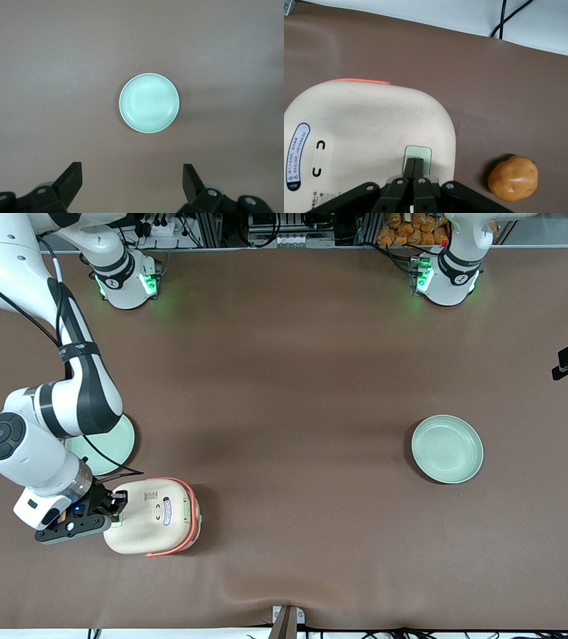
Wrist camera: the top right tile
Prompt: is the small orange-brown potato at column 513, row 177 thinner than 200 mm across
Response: Yes

